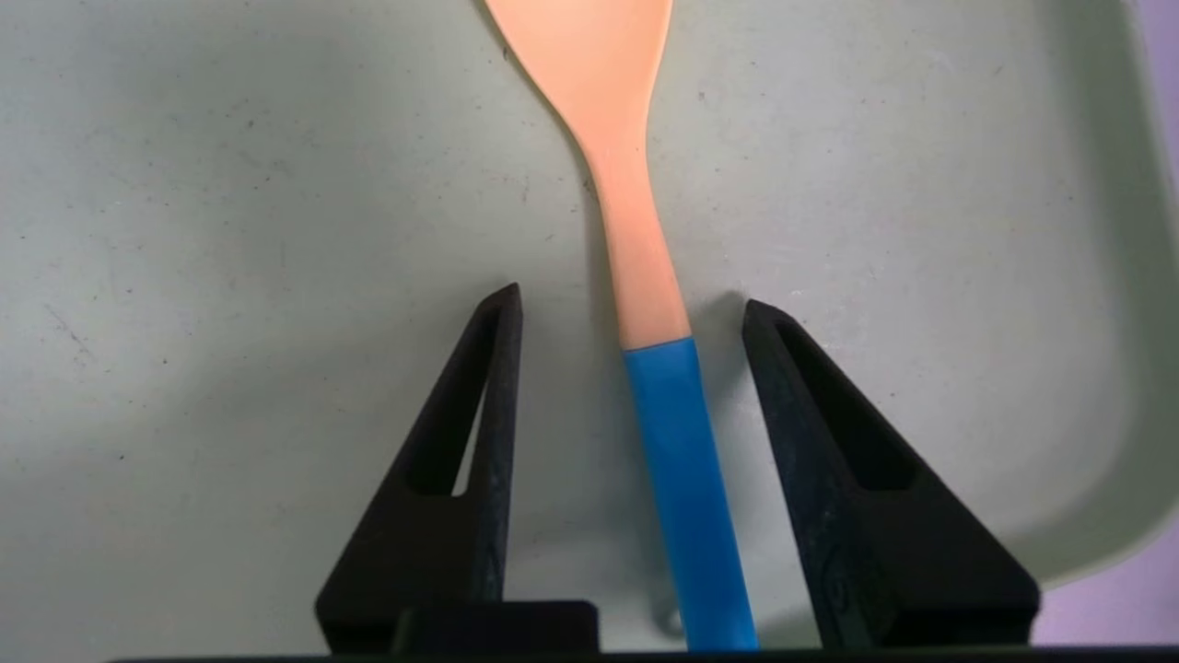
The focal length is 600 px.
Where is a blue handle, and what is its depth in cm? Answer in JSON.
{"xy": [665, 365], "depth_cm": 11.5}
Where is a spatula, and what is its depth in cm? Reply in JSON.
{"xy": [587, 42], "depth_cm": 11.4}
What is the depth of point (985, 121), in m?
0.125
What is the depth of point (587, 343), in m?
0.127
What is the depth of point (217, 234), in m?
0.121
